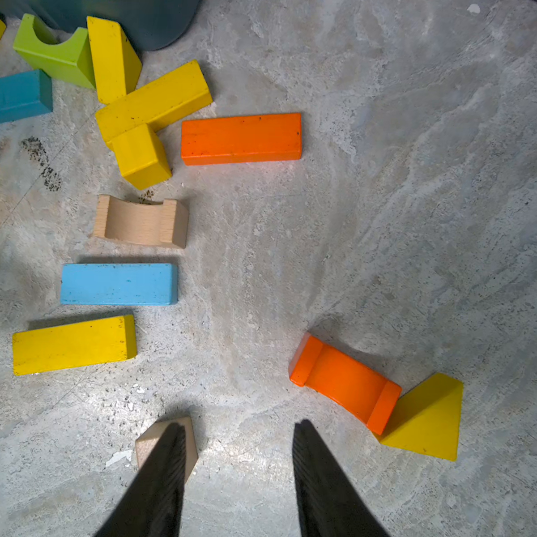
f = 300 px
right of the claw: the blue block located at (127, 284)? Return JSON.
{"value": false}
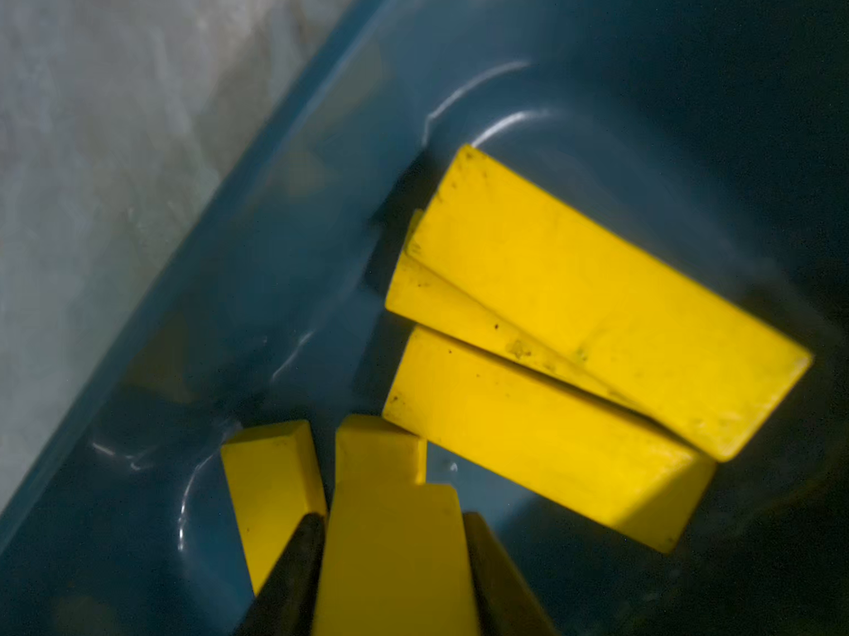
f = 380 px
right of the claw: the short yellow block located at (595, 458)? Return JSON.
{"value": true}
